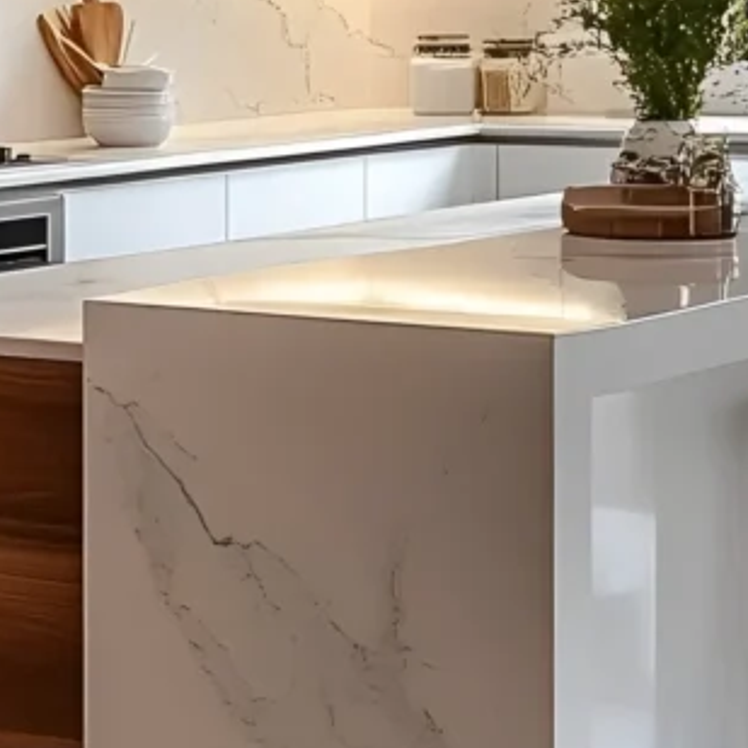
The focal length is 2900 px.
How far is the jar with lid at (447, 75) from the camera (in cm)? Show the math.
Edge pixels: (443, 34), (443, 117)
Physical size ≈ 21.1 cm
Apparent size = 117 − 34 = 83 px
Distance = focal length × physical size / apparent size = 2900 × 21.1 / 83 = 737.2 cm
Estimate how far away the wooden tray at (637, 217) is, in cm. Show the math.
Edge pixels: (560, 211), (735, 216)
Physical size ≈ 24.8 cm
Apparent size = √((735 − 560)² + (216 − 211)²) = 175 px
Distance = focal length × physical size / apparent size = 2900 × 24.8 / 175 = 411.0 cm
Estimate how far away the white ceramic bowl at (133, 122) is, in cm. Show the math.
Edge pixels: (81, 117), (174, 118)
Physical size ≈ 20.8 cm
Apparent size = √((174 − 81)² + (118 − 117)²) = 93 px
Distance = focal length × physical size / apparent size = 2900 × 20.8 / 93 = 648.6 cm
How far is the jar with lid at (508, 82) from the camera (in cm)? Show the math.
Edge pixels: (512, 38), (512, 116)
Physical size ≈ 19.8 cm
Apparent size = 116 − 38 = 78 px
Distance = focal length × physical size / apparent size = 2900 × 19.8 / 78 = 736.2 cm
